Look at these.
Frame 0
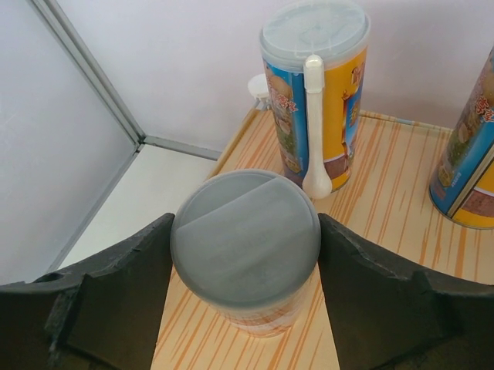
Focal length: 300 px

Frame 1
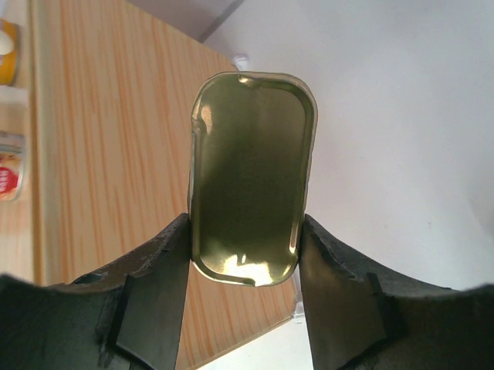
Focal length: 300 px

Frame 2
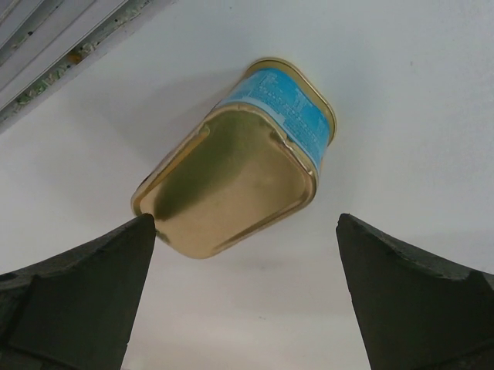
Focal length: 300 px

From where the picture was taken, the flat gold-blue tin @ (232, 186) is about 12.5 centimetres away.
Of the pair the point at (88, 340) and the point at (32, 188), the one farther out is the point at (32, 188).
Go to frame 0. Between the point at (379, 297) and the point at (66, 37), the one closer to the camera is the point at (379, 297).
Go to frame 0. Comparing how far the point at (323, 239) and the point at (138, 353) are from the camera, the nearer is the point at (138, 353).
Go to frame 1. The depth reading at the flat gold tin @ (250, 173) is 12.3 centimetres.
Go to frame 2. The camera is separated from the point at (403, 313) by 8.7 centimetres.
